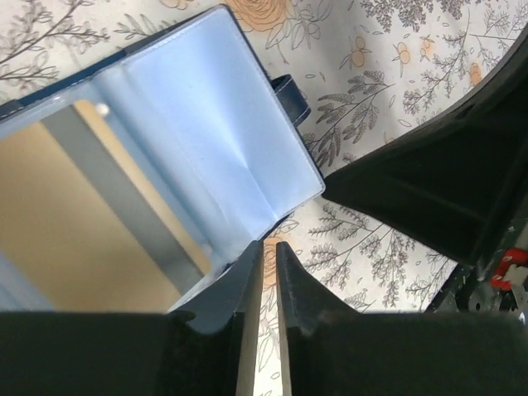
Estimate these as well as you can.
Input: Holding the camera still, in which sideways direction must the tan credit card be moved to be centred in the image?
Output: right
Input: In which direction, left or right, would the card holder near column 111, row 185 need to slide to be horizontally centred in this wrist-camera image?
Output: right
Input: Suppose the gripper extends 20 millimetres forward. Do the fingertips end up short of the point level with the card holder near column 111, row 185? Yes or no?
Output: no
